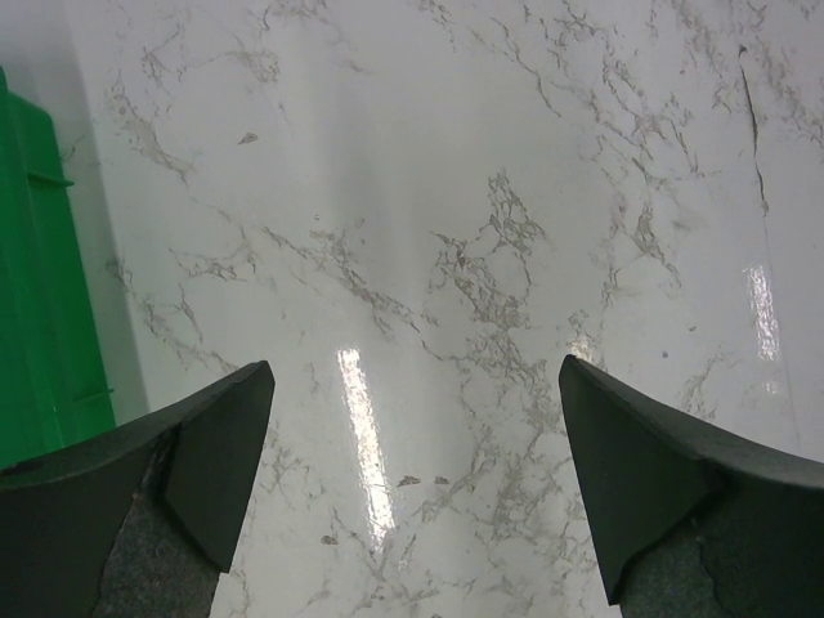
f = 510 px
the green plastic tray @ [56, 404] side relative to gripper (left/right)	left
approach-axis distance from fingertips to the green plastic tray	0.041 m
